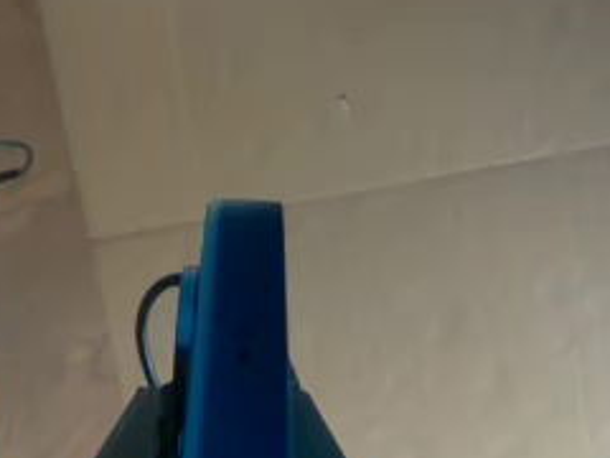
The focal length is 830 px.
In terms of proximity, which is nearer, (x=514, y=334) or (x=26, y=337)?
(x=26, y=337)

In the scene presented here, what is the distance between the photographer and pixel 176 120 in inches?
40.62

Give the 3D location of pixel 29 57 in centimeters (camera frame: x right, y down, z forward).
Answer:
(-33.7, -20.8, 96.8)

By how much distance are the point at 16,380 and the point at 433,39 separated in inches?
23.64

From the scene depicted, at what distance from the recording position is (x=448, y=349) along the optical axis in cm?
107.0

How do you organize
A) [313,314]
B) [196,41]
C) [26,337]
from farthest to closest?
[313,314] > [196,41] > [26,337]

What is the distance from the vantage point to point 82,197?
1.06m

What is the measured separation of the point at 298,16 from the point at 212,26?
0.11 m

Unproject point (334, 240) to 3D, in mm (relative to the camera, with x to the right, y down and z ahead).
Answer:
(34, 13, 1049)

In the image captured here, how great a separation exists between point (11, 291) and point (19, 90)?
9.63 inches

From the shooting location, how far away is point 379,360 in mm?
1079

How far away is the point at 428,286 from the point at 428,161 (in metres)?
0.16

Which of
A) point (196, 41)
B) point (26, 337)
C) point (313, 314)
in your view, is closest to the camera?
point (26, 337)

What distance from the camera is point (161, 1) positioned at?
100.0 centimetres

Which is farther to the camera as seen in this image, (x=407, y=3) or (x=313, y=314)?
(x=313, y=314)

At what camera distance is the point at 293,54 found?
1.00m

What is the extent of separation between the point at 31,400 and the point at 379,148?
0.49 m

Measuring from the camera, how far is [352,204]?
1.04 meters

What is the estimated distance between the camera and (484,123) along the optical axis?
100.2 cm

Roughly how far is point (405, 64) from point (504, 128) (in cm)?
13.9

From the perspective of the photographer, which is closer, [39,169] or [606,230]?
[39,169]

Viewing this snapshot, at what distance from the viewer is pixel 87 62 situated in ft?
3.37

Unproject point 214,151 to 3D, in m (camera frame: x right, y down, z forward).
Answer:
(-0.115, -0.098, 1.036)
